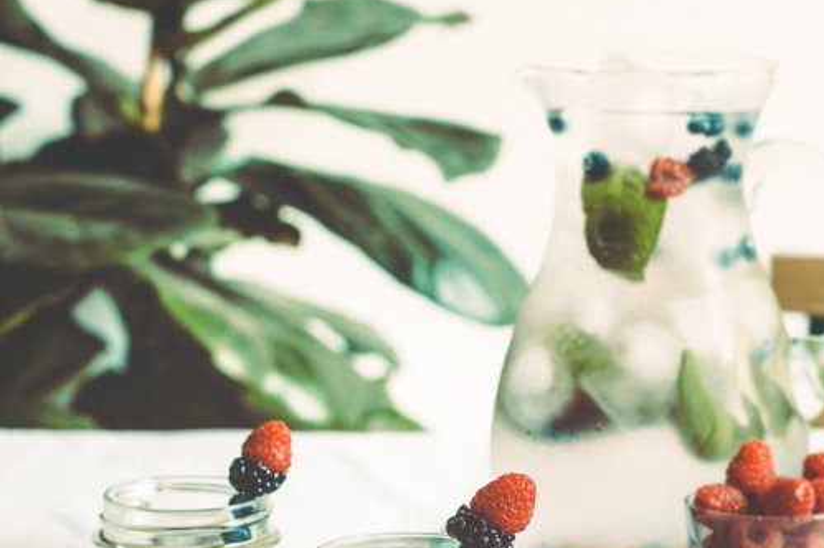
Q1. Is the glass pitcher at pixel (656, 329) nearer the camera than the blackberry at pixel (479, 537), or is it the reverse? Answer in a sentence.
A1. The blackberry is the nearer one.

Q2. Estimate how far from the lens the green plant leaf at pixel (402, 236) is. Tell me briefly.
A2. 2.106 meters or so.

